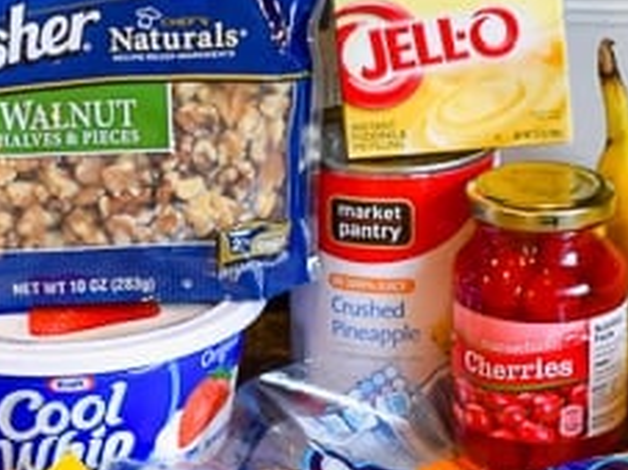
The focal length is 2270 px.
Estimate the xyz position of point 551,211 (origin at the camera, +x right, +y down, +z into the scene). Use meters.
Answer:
(0.11, -0.01, 1.03)

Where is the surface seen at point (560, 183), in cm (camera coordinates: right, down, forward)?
(12, -2, 106)

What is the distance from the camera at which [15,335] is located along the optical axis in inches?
42.1

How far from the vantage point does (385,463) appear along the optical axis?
3.64 feet

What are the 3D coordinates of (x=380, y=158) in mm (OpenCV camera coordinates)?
(33, -37, 1112)

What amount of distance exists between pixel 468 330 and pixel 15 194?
0.74 feet

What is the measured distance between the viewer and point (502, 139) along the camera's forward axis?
3.63 ft

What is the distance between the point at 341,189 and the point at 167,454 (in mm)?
154

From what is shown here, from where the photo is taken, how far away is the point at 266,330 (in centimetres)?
127

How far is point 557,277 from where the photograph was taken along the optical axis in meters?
1.05

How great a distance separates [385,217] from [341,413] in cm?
10

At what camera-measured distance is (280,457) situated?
1.12m

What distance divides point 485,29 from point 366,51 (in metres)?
0.06

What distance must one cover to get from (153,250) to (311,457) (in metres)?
0.13

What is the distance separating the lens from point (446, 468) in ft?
3.62

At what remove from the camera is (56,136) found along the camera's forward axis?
3.52ft

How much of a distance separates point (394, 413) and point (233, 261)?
0.38ft

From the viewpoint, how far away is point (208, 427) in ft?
3.65
